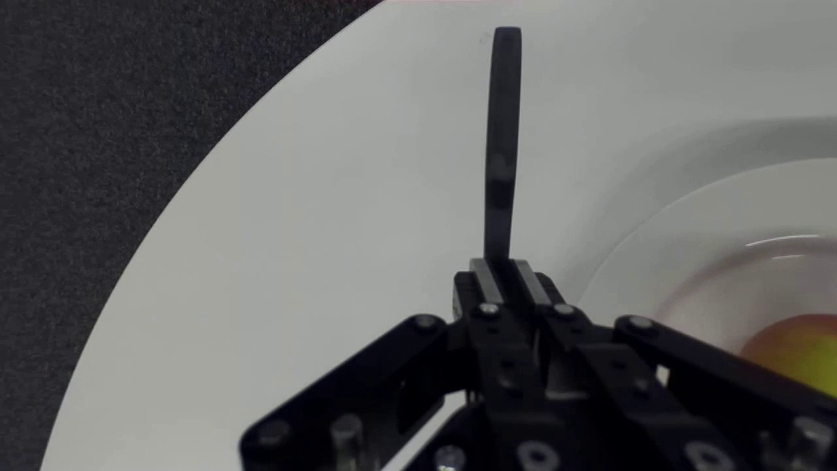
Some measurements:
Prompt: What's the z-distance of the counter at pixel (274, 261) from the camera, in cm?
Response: approximately 32.2 centimetres

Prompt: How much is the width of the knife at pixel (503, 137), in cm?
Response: approximately 1.2 centimetres

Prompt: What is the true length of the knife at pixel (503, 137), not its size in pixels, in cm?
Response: approximately 8.4 centimetres

